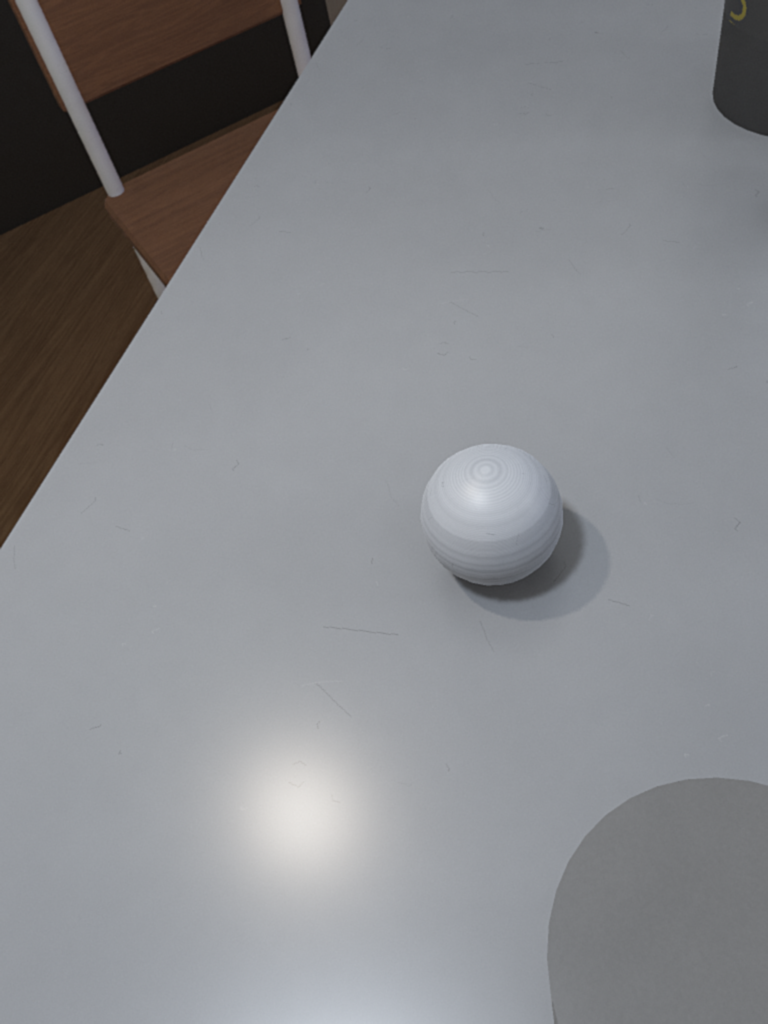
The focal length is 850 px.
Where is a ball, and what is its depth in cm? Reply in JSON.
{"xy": [491, 514], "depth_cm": 23.6}
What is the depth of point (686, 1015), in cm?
12.4
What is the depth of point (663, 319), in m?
0.325
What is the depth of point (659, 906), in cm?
13.3
